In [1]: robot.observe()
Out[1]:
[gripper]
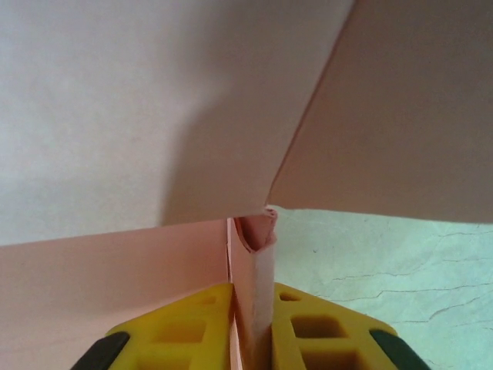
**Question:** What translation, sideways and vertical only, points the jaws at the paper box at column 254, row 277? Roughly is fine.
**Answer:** The move is 0 centimetres right and 2 centimetres up.

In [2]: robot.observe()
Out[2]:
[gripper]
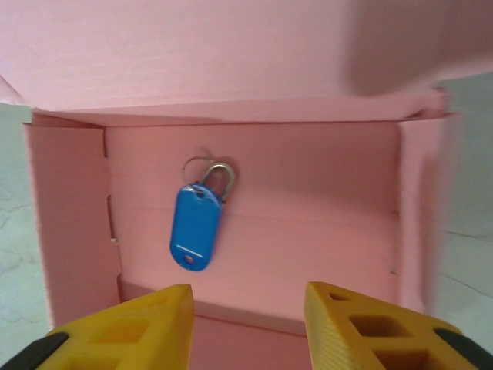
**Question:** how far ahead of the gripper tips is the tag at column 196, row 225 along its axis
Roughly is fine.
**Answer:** 5 centimetres in the pointing direction.

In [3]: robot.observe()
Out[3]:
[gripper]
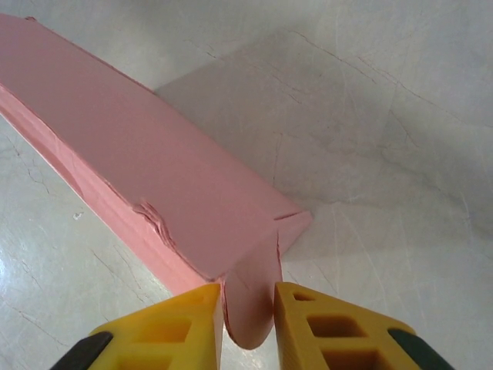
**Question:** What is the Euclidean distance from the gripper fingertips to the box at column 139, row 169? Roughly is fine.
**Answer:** Around 6 centimetres, I'd say.

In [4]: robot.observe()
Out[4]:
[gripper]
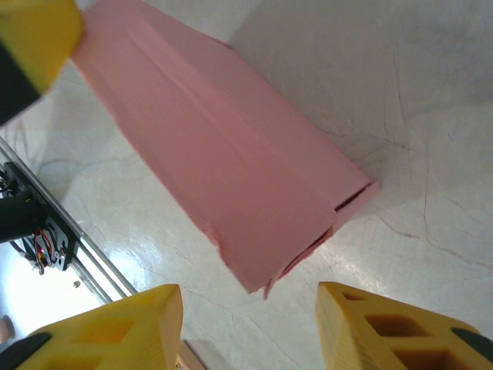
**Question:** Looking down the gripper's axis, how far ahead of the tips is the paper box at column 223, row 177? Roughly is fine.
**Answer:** 3 centimetres.

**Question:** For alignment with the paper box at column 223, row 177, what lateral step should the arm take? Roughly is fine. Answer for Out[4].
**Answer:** 1 centimetre left, roughly.

